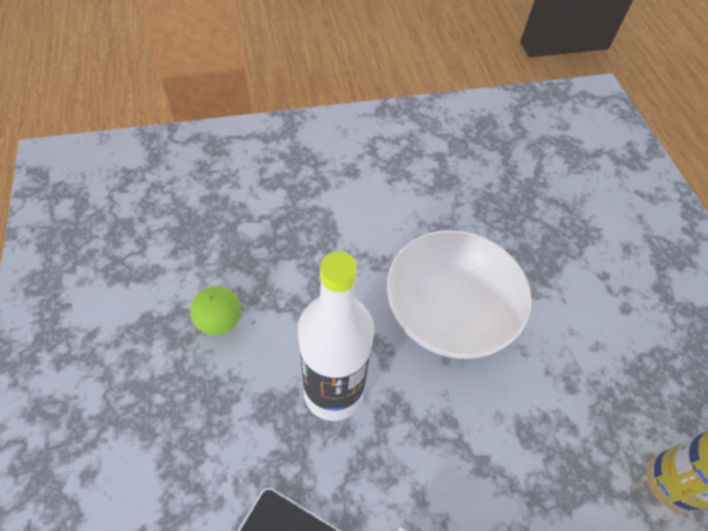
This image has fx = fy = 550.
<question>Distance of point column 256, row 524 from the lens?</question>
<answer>61.2 cm</answer>
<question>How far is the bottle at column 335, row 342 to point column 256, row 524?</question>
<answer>25.5 cm</answer>
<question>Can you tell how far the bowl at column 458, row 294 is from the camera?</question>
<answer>78.6 cm</answer>
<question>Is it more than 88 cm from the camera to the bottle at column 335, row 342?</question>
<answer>nope</answer>
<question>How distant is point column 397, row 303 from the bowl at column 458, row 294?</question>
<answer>9.8 cm</answer>
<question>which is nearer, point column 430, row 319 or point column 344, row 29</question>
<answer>point column 430, row 319</answer>
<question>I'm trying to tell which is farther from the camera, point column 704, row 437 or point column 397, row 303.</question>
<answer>point column 397, row 303</answer>
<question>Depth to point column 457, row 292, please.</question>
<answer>78.8 cm</answer>
